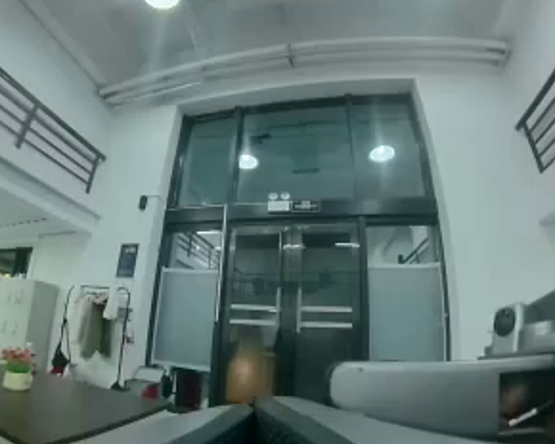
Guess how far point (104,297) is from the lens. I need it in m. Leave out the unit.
2.86

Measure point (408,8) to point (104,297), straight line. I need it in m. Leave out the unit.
5.18

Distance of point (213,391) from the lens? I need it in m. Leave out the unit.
2.78

